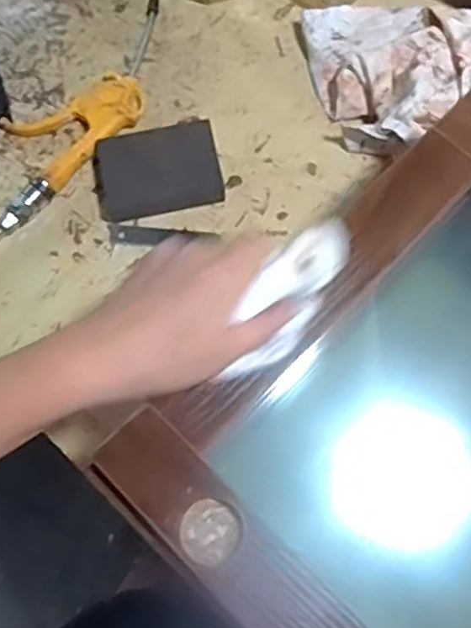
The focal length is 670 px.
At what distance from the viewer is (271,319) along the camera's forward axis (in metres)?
0.39

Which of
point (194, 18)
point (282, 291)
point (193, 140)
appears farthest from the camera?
point (194, 18)

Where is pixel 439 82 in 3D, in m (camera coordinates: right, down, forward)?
(0.170, -0.193, 0.553)

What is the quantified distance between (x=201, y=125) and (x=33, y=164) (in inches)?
6.11

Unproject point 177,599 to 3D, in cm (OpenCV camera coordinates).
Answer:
(-9.9, 48.4, 115.2)

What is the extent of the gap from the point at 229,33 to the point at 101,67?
12.6 cm

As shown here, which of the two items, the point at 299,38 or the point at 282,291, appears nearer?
the point at 282,291

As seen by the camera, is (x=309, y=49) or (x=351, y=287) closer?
(x=351, y=287)

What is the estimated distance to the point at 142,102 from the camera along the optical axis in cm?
60.4

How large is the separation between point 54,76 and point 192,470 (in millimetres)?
416

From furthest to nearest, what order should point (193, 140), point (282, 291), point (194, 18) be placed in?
point (194, 18), point (193, 140), point (282, 291)

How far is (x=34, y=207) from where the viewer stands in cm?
56.9

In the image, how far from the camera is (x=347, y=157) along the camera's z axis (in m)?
0.59

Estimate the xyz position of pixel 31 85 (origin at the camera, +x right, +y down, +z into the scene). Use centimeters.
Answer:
(-18.9, -21.2, 61.5)

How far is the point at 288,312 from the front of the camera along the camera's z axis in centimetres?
39.6

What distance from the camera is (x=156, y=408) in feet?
1.27

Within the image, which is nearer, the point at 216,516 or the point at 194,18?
the point at 216,516

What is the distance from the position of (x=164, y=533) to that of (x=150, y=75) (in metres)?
0.42

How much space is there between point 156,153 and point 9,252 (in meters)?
0.15

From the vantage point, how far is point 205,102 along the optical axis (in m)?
0.61

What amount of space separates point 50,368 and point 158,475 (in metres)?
0.09

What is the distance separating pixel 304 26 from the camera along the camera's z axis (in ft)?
1.99

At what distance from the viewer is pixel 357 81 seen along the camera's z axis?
586 mm
